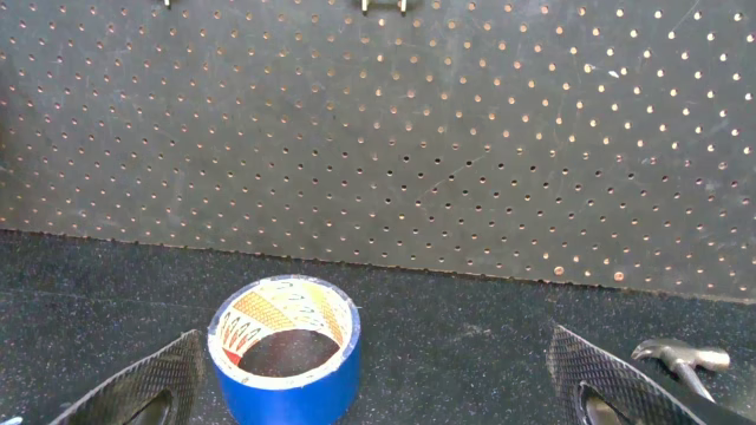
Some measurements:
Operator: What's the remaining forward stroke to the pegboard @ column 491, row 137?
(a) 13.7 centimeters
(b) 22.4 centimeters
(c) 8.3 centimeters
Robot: b
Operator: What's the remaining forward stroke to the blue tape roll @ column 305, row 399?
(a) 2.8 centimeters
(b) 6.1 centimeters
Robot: b
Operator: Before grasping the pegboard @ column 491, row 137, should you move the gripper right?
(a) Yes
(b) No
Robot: a
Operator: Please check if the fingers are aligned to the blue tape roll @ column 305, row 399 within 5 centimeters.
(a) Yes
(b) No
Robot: b
